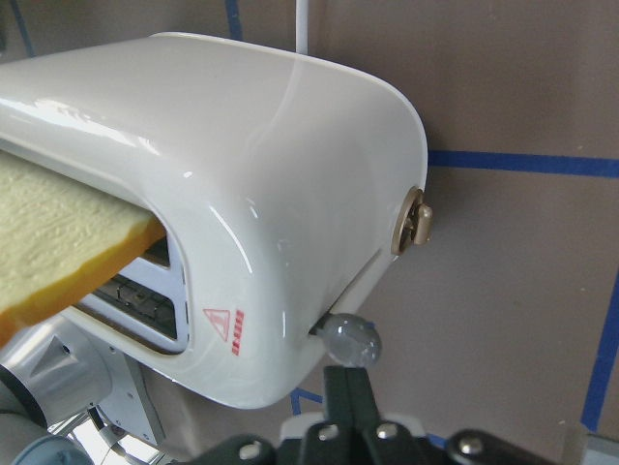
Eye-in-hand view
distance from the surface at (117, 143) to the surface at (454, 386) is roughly 11 inches
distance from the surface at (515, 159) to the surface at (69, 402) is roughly 23 inches
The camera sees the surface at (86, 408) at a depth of 23 inches.
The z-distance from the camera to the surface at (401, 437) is 4 inches.
